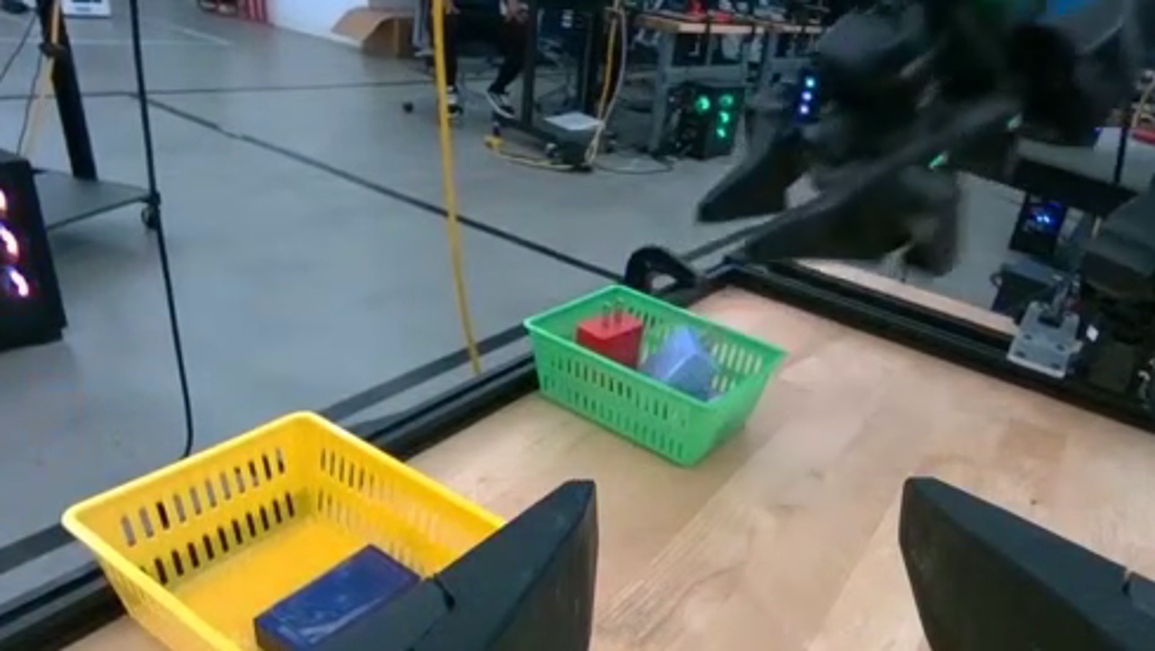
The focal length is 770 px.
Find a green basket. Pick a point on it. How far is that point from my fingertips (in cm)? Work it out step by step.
Where the fingertips would meet: pixel (746, 505), depth ≈ 11.0 cm
Green basket: pixel (654, 380), depth ≈ 47.9 cm
Forward = object depth − fingertip depth = 47.9 − 11.0 = 36.9 cm
Right of the fingertips ≈ -2.4 cm
Down from the fingertips ≈ -1.3 cm
Straight-line distance = √(forward² + right² + down²) = √(36.9² + (-2.4)² + (-1.3)²) = 37.0 cm
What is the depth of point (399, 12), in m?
5.836
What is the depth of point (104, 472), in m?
1.609
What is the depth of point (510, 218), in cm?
346.6
